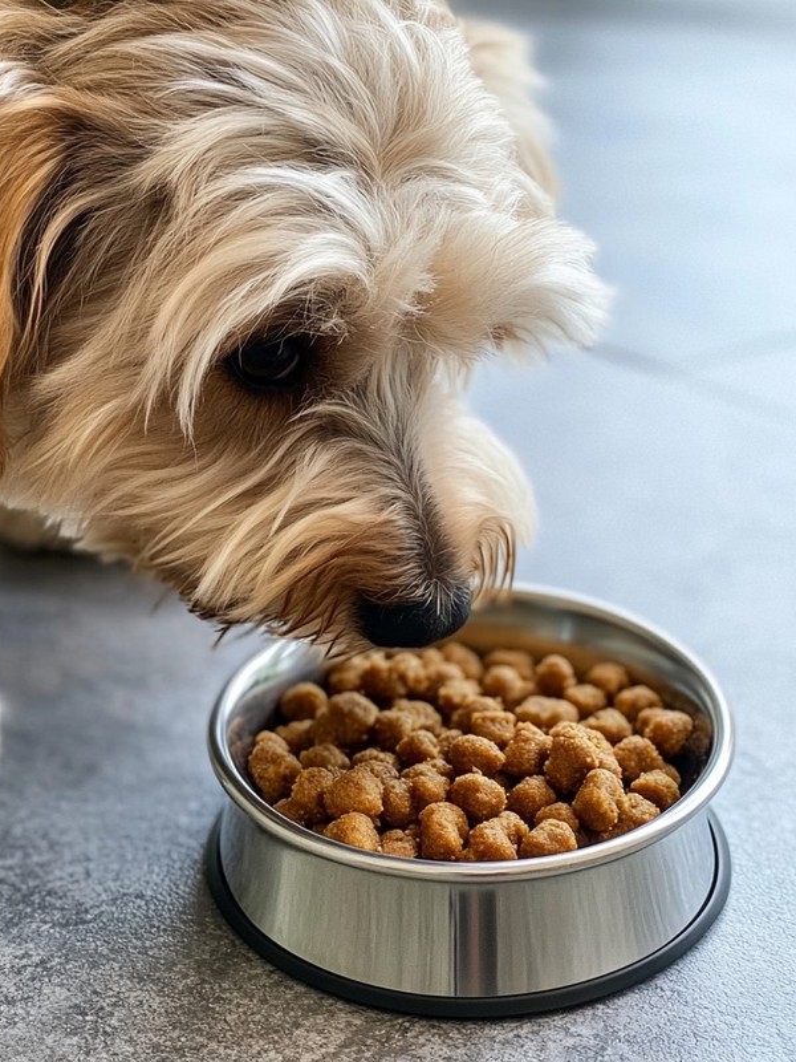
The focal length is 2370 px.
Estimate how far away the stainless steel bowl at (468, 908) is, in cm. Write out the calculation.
Edge pixels: (209, 760), (732, 760)
Physical size ≈ 14.2 cm
Apparent size = 732 − 209 = 523 px
Distance = focal length × physical size ÷ apparent size = 2370 × 14.2 ÷ 523 = 64.3 cm
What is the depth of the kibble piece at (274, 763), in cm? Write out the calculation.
Edge pixels: (254, 739), (290, 791)
Physical size ≈ 1.8 cm
Apparent size = √((290 − 254)² + (791 − 739)²) = 63 px
Distance = focal length × physical size ÷ apparent size = 2370 × 1.8 ÷ 63 = 67.7 cm
